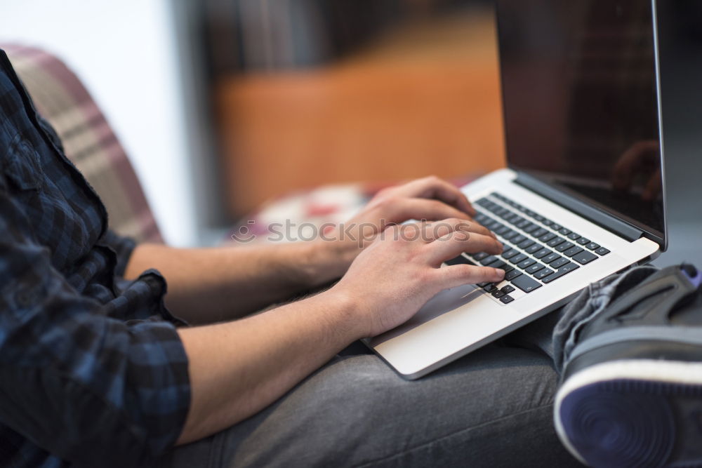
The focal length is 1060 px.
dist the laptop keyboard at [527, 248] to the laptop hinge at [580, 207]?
8.2 cm

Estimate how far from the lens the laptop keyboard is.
101.9 cm

